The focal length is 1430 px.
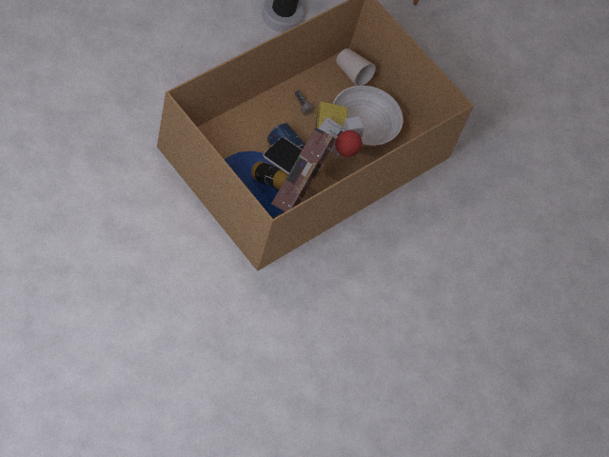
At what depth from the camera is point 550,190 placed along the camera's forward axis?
11.572 ft

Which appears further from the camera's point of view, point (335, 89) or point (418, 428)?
point (335, 89)

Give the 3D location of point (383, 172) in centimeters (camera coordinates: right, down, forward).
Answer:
(18.3, -12.8, 329.7)

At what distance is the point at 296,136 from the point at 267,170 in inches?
5.31

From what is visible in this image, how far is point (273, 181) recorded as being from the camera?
129.48 inches

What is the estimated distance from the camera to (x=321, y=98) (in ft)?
11.63

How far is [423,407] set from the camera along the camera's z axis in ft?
10.35

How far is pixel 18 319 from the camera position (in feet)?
10.14

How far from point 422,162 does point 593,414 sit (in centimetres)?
71.3

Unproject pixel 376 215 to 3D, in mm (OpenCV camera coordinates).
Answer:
(171, -31, 3397)

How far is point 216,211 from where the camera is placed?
3.29 m

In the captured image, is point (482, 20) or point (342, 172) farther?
point (482, 20)

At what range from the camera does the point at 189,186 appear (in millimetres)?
3340

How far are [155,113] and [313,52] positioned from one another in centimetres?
42.4

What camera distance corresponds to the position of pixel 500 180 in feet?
11.54

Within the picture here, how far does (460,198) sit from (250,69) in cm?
59.6

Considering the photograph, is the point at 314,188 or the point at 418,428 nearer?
the point at 418,428

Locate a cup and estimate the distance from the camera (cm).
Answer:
[356, 67], 349.7 cm

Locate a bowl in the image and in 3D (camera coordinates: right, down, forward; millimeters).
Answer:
(372,113), at (169, -284, 3543)
